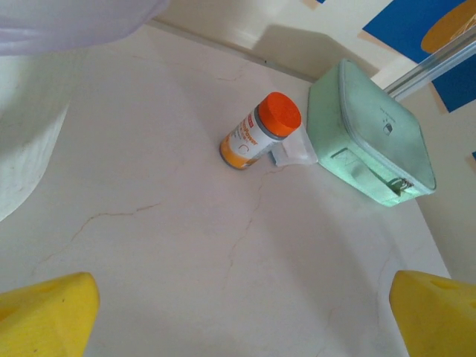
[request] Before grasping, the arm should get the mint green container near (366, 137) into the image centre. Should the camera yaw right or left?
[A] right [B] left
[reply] [A]
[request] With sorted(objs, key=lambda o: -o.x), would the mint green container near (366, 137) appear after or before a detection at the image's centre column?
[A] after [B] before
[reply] [B]
